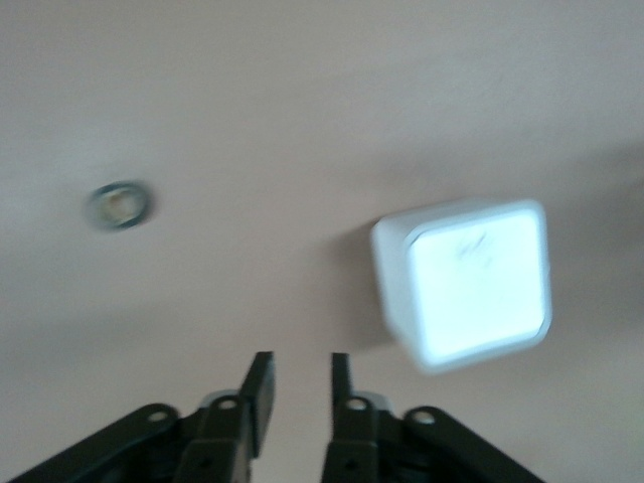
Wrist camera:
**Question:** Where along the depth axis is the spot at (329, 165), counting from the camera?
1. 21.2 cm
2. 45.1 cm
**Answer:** 2. 45.1 cm

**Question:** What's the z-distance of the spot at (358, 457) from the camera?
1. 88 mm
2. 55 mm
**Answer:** 1. 88 mm

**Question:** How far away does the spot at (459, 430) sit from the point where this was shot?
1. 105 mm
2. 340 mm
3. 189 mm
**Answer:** 1. 105 mm

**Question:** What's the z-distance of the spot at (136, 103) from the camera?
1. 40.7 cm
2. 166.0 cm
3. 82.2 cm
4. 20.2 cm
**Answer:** 1. 40.7 cm

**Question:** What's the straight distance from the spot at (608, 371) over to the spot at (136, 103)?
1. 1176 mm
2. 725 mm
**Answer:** 2. 725 mm

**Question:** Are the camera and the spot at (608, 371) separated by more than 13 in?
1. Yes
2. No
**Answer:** 1. Yes

